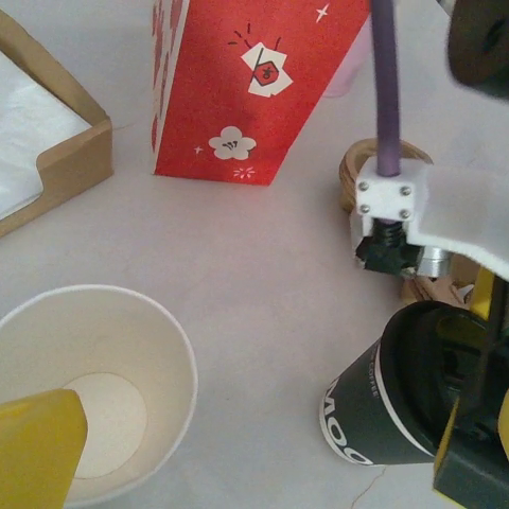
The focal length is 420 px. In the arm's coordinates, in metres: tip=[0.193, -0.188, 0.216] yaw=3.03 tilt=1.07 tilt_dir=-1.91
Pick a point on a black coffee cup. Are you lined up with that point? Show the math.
Black coffee cup: pixel (386, 408)
Where the gripper would land if lowered straight down: (169, 481)
Gap right in the picture ≈ 0.090 m
Gap up in the picture ≈ 0.026 m
Picture right, in the arm's axes = (cos(yaw), sin(yaw)) = (cos(3.03), sin(3.03)) = (-0.994, 0.111)
Picture up, in the arm's axes = (-sin(yaw), cos(yaw)) = (-0.111, -0.994)
Move = gap right · picture right + gap up · picture up = 0.090 · (-0.994, 0.111) + 0.026 · (-0.111, -0.994) = (-0.092, -0.016) m
Target = tip + move = (0.193, -0.188) + (-0.092, -0.016) = (0.101, -0.204) m
Distance to move = √((-0.092)² + (-0.016)²) = 0.093 m
Lined up (within 0.02 m)? 0.093 ≥ 0.02, so no
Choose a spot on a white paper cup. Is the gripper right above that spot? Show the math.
White paper cup: pixel (106, 344)
Where the gripper would land if lowered straight down: (169, 481)
Gap right in the picture ≈ -0.049 m
Gap up in the picture ≈ 0.064 m
Picture right, in the arm's axes = (cos(yaw), sin(yaw)) = (cos(3.03), sin(3.03)) = (-0.994, 0.111)
Picture up, in the arm's axes = (-sin(yaw), cos(yaw)) = (-0.111, -0.994)
Move = gap right · picture right + gap up · picture up = -0.049 · (-0.994, 0.111) + 0.064 · (-0.111, -0.994) = (0.042, -0.069) m
Target = tip + move = (0.193, -0.188) + (0.042, -0.069) = (0.235, -0.257) m
Distance to move = √(0.042² + (-0.069)²) = 0.081 m
Lined up (within 0.02 m)? 0.081 ≥ 0.02, so no
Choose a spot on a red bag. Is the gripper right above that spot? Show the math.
Red bag: pixel (257, 66)
Where the gripper would land if lowered straight down: (169, 481)
Gap right in the picture ≈ 0.007 m
Gap up in the picture ≈ 0.233 m
Picture right, in the arm's axes = (cos(yaw), sin(yaw)) = (cos(3.03), sin(3.03)) = (-0.994, 0.111)
Picture up, in the arm's axes = (-sin(yaw), cos(yaw)) = (-0.111, -0.994)
Move = gap right · picture right + gap up · picture up = 0.007 · (-0.994, 0.111) + 0.233 · (-0.111, -0.994) = (-0.033, -0.231) m
Target = tip + move = (0.193, -0.188) + (-0.033, -0.231) = (0.160, -0.419) m
Distance to move = √((-0.033)² + (-0.231)²) = 0.233 m
Lined up (within 0.02 m)? 0.233 ≥ 0.02, so no
